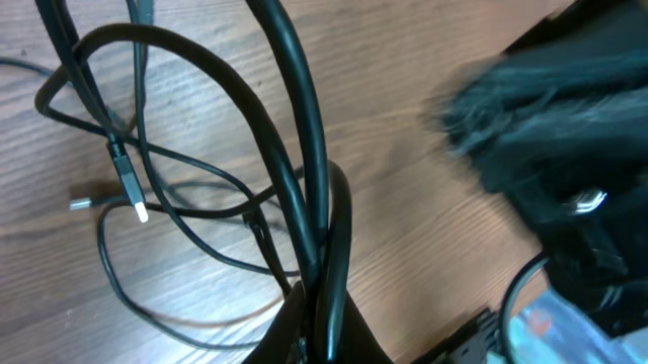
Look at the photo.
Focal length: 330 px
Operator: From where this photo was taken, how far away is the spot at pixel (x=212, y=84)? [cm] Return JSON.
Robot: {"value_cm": 30.7}
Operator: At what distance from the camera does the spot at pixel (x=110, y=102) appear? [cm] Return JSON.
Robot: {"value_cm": 27.1}
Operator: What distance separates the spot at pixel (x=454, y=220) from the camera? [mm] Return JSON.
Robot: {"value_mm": 491}
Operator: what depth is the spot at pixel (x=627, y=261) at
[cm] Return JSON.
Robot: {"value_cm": 11.5}
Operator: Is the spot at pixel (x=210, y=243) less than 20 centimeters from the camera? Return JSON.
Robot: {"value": false}
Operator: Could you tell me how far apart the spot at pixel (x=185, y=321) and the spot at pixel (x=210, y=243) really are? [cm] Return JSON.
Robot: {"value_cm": 8.0}
